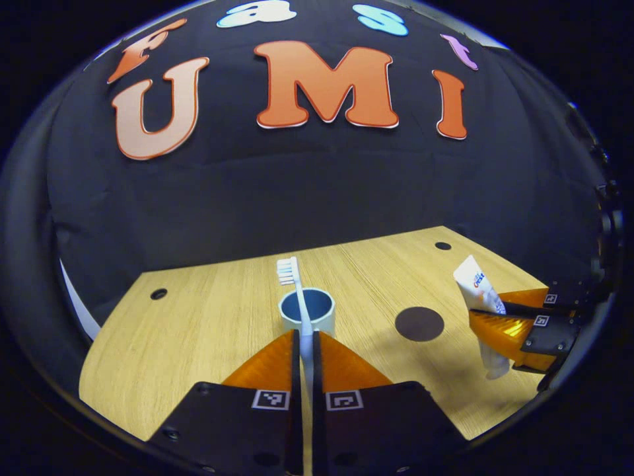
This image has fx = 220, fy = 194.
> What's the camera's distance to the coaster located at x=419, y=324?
approximately 0.339 m
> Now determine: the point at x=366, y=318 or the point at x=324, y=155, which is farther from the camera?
the point at x=324, y=155
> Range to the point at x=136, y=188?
approximately 0.408 m
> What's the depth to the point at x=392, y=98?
approximately 0.439 m
